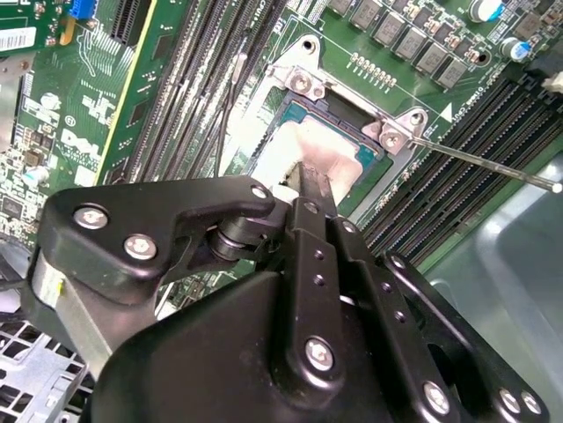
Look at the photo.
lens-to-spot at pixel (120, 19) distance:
0.13 metres
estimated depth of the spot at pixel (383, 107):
0.15 metres
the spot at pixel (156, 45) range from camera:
0.13 metres
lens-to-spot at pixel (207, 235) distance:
0.11 metres
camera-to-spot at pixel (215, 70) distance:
0.15 metres
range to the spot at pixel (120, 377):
0.05 metres
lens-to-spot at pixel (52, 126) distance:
0.17 metres
